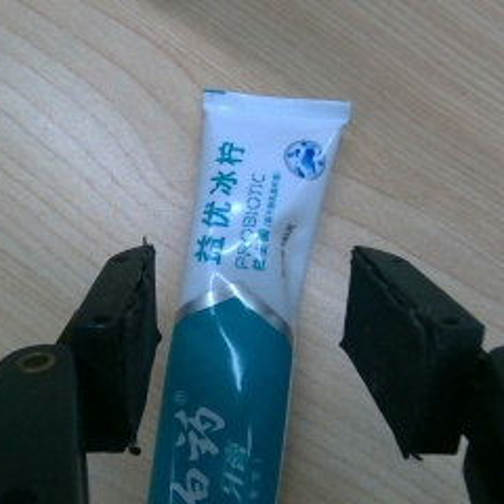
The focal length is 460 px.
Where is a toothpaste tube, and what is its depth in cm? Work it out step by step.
Position in the image: (271, 137)
Opposite edges: (181, 293), (297, 309)
Size in the image = √((297 − 181)² + (309 − 293)²) = 117 px
Real size ≈ 3.3 cm
Depth = focal length × real size / size in the image = 460 × 3.3 / 117 = 13.0 cm
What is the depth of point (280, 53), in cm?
15.6
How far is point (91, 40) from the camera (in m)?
0.16
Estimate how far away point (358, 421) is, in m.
0.14
